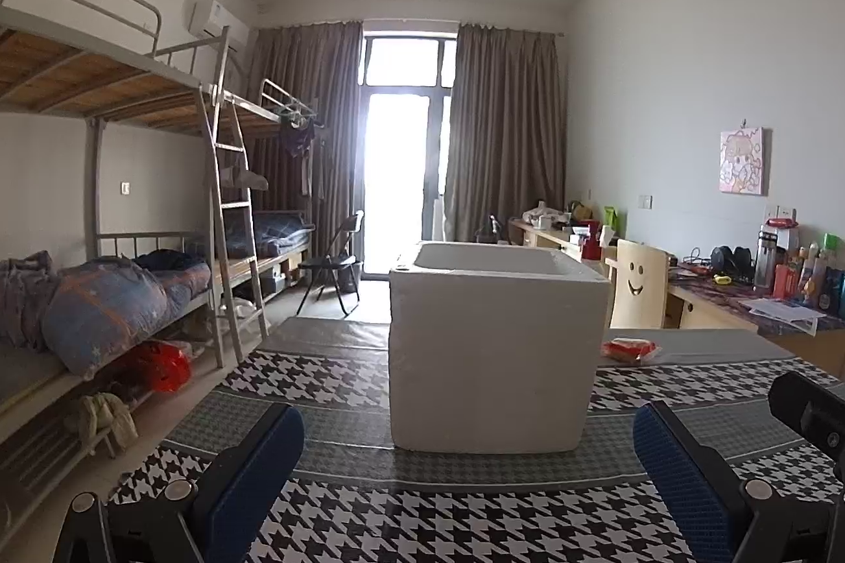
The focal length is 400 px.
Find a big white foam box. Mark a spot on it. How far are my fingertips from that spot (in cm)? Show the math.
Where the fingertips would meet: at (466, 392), depth ≈ 13.1 cm
Big white foam box: at (495, 335), depth ≈ 30.2 cm
Forward = object depth - fingertip depth = 30.2 - 13.1 = 17.1 cm
Right of the fingertips ≈ 2.1 cm
Down from the fingertips ≈ 0.1 cm
Distance = sqrt(forward^2 + right^2 + down^2) = sqrt(17.1^2 + 2.1^2 + 0.1^2) = 17.2 cm
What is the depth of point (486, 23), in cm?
348.4
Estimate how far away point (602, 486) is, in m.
0.289
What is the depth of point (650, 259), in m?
1.250
